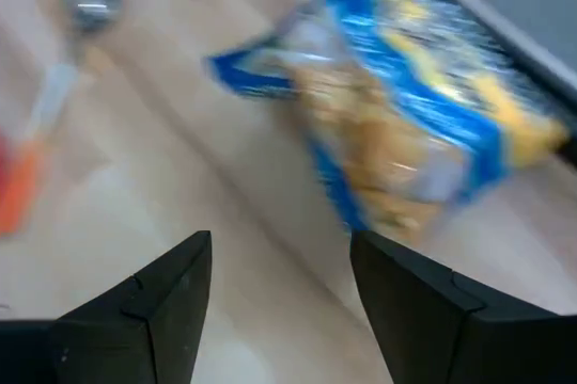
With x set to the spoon @ x=16, y=193's center column, would img[:, x:] contain the packet @ x=430, y=117's center? Format: JSON
Answer:
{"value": "yes"}
Seen by the camera, which item is not farther left, the packet @ x=430, y=117 or the spoon @ x=16, y=193? Format: JSON
Answer:
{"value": "the packet"}
If each object's y is its pixel distance from the top edge of the image, which is farther from zero, the packet @ x=430, y=117 or the spoon @ x=16, y=193? Format: JSON
Answer:
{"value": "the spoon"}
